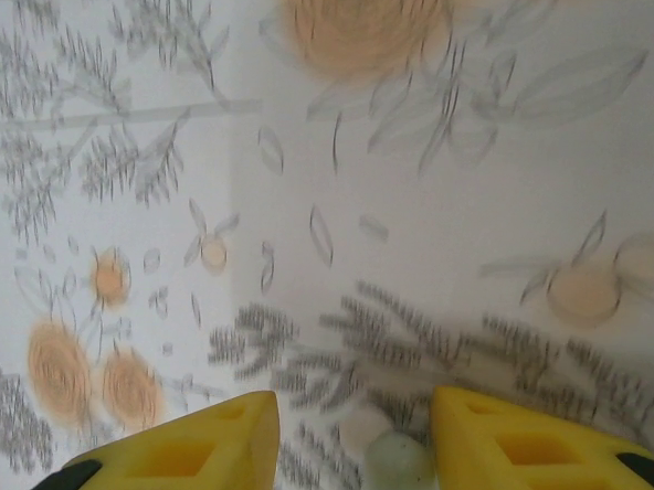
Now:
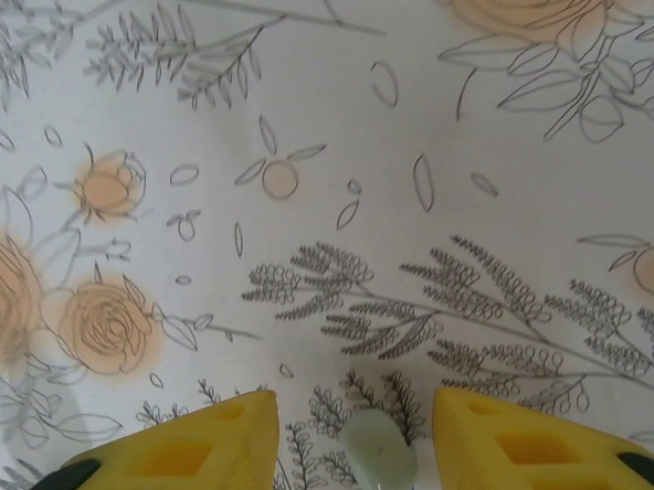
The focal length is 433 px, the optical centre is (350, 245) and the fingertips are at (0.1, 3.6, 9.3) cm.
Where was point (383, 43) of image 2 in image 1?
[262, 111]
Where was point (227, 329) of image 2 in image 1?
[204, 387]
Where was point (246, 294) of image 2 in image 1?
[211, 356]
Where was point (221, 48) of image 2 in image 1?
[154, 148]
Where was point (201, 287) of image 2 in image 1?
[180, 353]
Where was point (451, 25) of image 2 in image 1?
[310, 77]
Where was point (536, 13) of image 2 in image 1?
[382, 41]
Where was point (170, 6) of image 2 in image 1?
[118, 125]
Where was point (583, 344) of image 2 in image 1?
[514, 385]
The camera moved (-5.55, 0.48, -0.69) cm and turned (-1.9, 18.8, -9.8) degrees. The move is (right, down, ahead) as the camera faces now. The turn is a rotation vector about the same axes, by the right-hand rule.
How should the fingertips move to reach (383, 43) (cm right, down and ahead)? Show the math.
In image 1: (262, 111)
Lens distortion: small
Without the rotation = (262, 111) rotated by (1.9, -18.8, 9.8) degrees = (126, 49)
Parallax in x = 126 - 383 = -257 px
Pixels from centre = 126 - 350 = -224 px
Depth = (focal length * move right - pixels from centre * move ahead) / parallax = (433 * (-5.55) - (-224) * (-0.69)) / (-257) = (-2403.15 - 154.56) / (-257) = -2557.71 / (-257) = 10.0 cm
Right of the camera = (x - centre x) * depth / focal length = (383 - 350) * 10.0 / 433 = 0.8 cm
Down from the camera = (y - centre y) * depth / focal length = (43 - 245) * 10.0 / 433 = -4.7 cm
From the fingertips = (right, down, depth) - fingertips = (0.8, -4.7, 10.0) - (0.1, 3.6, 9.3) = (0.7, -8.3, 0.7) cm
Between the fingers? no
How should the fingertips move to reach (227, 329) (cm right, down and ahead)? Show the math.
In image 1: (204, 387)
Lens distortion: small
Without the rotation = (204, 387) rotated by (1.9, -18.8, 9.8) degrees = (-6, 353)
Parallax in x = -6 - 227 = -233 px
Pixels from centre = -6 - 350 = -356 px
Depth = (focal length * move right - pixels from centre * move ahead) / parallax = (433 * (-5.55) - (-356) * (-0.69)) / (-233) = (-2403.15 - 245.64) / (-233) = -2648.79 / (-233) = 11.4 cm
Right of the camera = (x - centre x) * depth / focal length = (227 - 350) * 11.4 / 433 = -3.2 cm
Down from the camera = (y - centre y) * depth / focal length = (329 - 245) * 11.4 / 433 = 2.2 cm
From the fingertips = (right, down, depth) - fingertips = (-3.2, 2.2, 11.4) - (0.1, 3.6, 9.3) = (-3.3, -1.4, 2.1) cm
Between the fingers? no
